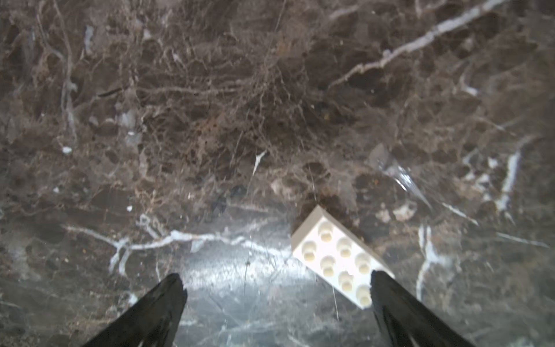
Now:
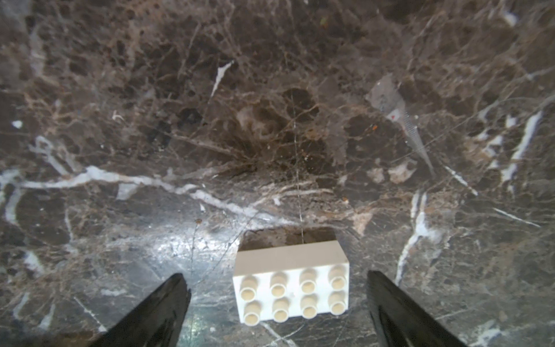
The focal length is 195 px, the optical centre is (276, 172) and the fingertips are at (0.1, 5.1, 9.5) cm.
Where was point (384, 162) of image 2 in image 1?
[389, 206]
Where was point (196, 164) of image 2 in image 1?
[244, 222]
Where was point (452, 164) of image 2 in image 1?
[448, 201]
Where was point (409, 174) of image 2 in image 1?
[411, 213]
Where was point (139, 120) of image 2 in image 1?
[205, 196]
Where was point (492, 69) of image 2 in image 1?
[466, 127]
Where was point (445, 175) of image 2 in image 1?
[444, 210]
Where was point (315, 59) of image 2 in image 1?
[323, 141]
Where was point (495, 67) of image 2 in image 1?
[467, 125]
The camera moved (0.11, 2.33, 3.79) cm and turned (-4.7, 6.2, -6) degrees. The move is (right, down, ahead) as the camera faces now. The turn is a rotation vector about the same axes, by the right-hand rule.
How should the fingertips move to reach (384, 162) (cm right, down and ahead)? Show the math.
Same point in image 1: (389, 206)
Lens distortion: small, but non-square pixels can throw off triangulation
Depth by eye ~ 11.1 cm
Right of the camera = (x - centre x) * depth / focal length = (384 - 276) * 11.1 / 195 = 6.1 cm
Down from the camera = (y - centre y) * depth / focal length = (162 - 172) * 11.1 / 195 = -0.6 cm
Offset = (right, down, depth) - fingertips = (6.1, -0.6, 11.1) - (0.1, 5.1, 9.5) = (6.0, -5.7, 1.6) cm
Between the fingers? no
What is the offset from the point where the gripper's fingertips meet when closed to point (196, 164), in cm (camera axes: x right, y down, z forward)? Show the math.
Same point in image 1: (244, 222)
Lens distortion: small, but non-square pixels can throw off triangulation
Depth by eye ~ 10.5 cm
Right of the camera = (x - centre x) * depth / focal length = (196 - 276) * 10.5 / 195 = -4.3 cm
Down from the camera = (y - centre y) * depth / focal length = (164 - 172) * 10.5 / 195 = -0.4 cm
Offset = (right, down, depth) - fingertips = (-4.3, -0.4, 10.5) - (0.1, 5.1, 9.5) = (-4.4, -5.5, 1.0) cm
Between the fingers? no
